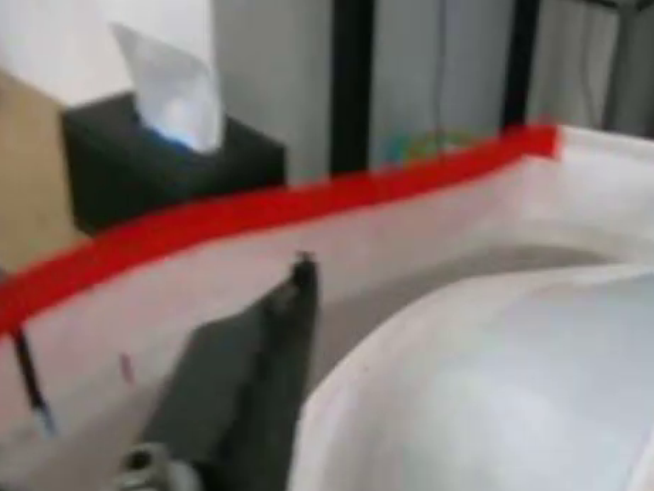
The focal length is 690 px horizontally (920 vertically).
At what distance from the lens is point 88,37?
3.146 ft

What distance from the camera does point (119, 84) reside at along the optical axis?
941mm

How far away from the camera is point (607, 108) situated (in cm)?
164.6

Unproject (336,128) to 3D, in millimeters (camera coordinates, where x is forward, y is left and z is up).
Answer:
(897, -16, 111)

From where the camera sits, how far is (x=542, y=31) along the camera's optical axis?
4.266ft

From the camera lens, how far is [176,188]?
65.5 centimetres

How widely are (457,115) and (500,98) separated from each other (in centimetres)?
15.1

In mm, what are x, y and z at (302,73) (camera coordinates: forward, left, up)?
(932, 27, 167)

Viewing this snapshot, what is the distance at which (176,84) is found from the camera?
2.276 feet

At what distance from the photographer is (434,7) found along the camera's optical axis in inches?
42.58

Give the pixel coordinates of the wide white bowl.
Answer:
(522,488)

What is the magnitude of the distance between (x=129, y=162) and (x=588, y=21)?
1246 mm

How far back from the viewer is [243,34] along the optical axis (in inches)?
33.48
